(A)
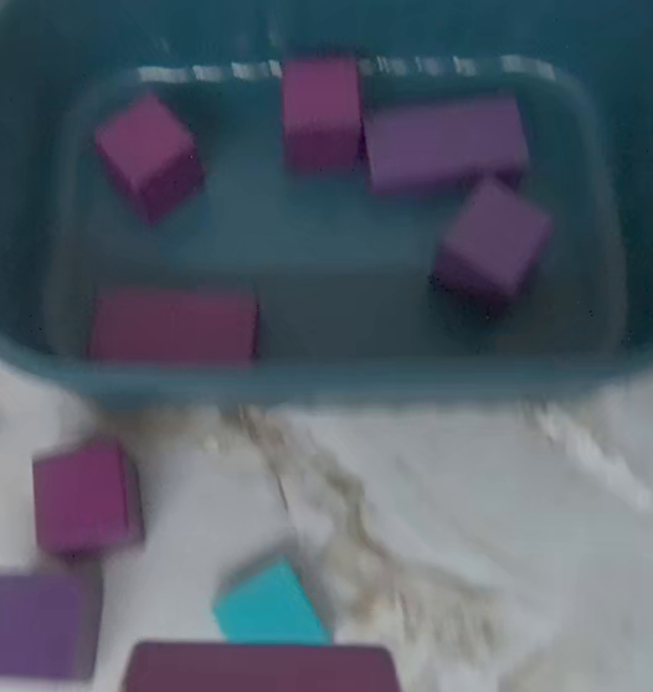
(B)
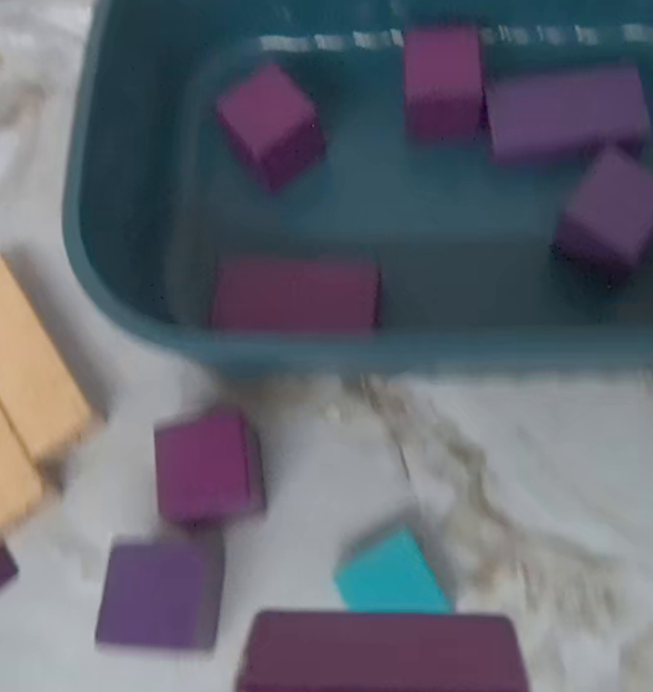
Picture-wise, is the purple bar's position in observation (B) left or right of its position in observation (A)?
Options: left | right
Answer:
right
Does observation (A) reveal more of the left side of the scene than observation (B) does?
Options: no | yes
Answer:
no
